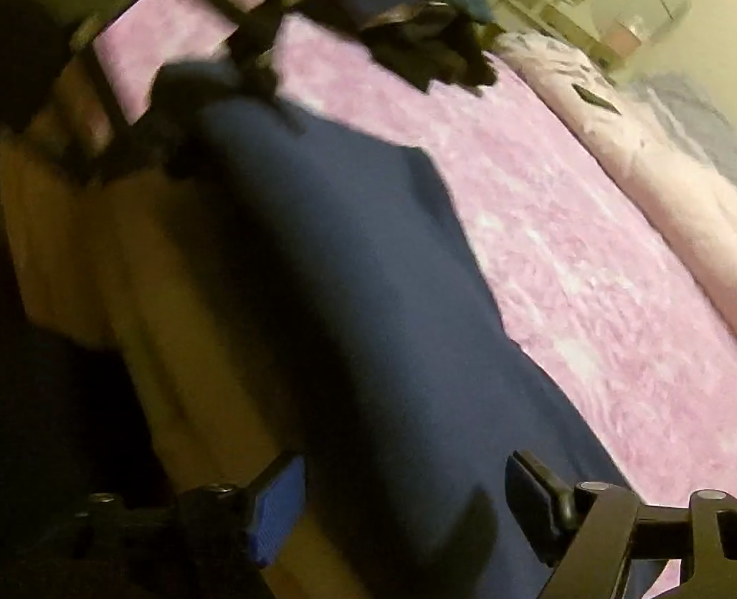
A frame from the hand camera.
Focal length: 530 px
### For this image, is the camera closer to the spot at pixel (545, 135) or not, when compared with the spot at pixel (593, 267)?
no

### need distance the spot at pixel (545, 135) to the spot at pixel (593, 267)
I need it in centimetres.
43.2 centimetres

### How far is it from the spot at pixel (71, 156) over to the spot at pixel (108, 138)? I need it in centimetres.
1.6 centimetres

